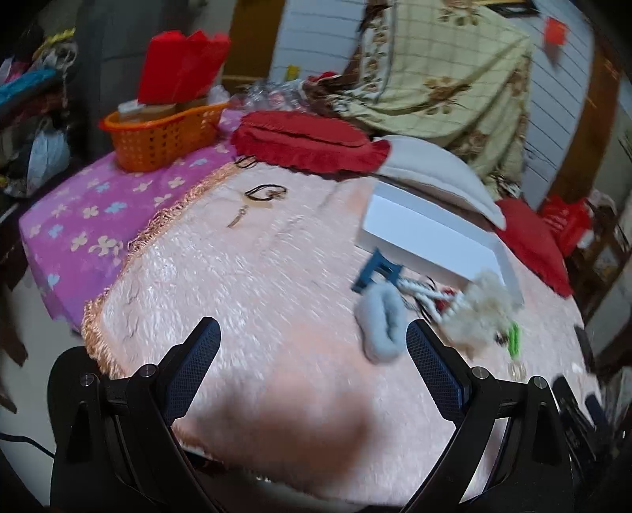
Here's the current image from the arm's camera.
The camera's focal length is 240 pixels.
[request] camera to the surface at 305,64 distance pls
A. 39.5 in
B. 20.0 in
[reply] A
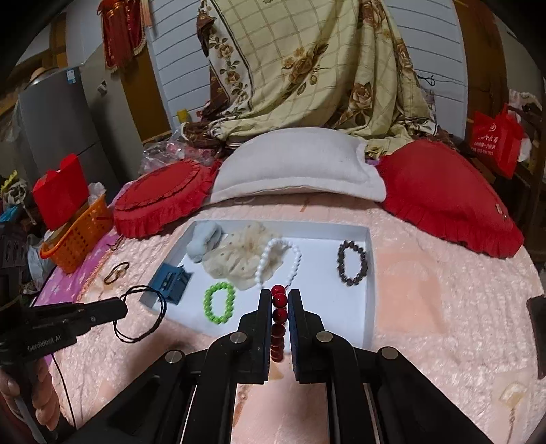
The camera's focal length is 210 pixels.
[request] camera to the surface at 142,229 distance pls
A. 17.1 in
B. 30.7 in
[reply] A
